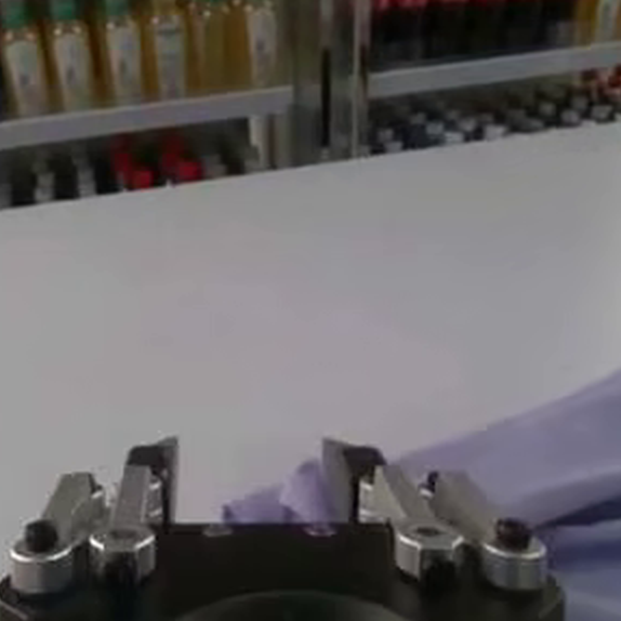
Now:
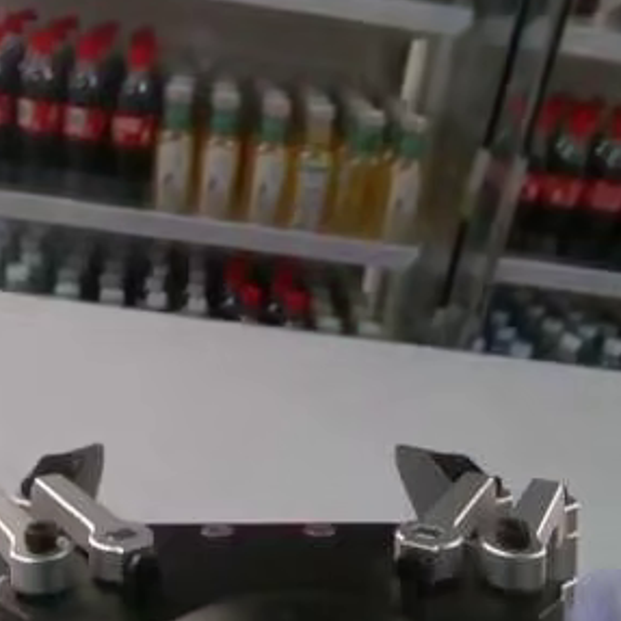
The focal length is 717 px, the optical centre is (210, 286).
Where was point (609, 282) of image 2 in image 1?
[475, 71]
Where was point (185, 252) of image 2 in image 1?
[66, 153]
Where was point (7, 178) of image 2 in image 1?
out of view
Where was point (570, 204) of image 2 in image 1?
[422, 3]
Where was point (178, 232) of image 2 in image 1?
[52, 133]
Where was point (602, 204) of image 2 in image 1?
out of view
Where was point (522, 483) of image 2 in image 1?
[424, 262]
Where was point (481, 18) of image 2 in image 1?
out of view
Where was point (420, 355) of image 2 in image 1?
[309, 178]
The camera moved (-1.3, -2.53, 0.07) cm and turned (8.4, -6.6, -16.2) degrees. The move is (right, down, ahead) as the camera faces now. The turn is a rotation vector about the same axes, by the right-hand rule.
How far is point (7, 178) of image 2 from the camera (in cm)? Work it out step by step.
Match in image 1: out of view, so can't triangulate
Estimated depth ≈ 109.3 cm
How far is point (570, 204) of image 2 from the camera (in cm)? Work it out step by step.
Match in image 1: (422, 3)
Lens distortion: small
Corrected for the turn = (422, 3) rotated by (-8.4, 6.6, 16.2) degrees = (562, 188)
Shift in y = 188 - 204 = -16 px
Pixels from centre = 188 - 286 = -98 px
Depth = (focal length · move down - pixels from centre · move ahead) / shift = (717 · (-2.53) - (-98) · 0.07) / (-16) = (-1814.01 - (-6.86)) / (-16) = -1807.15 / (-16) = 112.9 cm
